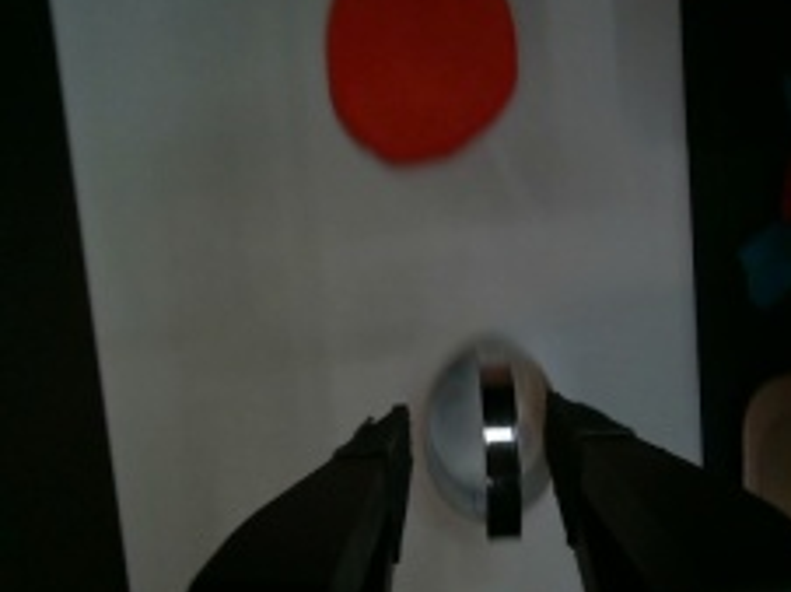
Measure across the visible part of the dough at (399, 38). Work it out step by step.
Real span ≈ 8.1 cm
Opposite edges: (327, 38), (512, 38)
Span in pixels = 512 - 327 = 185 px
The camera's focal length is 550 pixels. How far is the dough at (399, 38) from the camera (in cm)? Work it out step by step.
Depth = focal length × real span / span in pixels = 550 × 8.1 / 185 = 24.1 cm
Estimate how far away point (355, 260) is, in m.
0.248
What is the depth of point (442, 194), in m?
0.246
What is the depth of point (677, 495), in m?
0.090
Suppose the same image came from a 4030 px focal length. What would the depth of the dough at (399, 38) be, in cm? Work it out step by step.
Depth = focal length × real span / span in pixels = 4030 × 8.1 / 185 = 176.4 cm
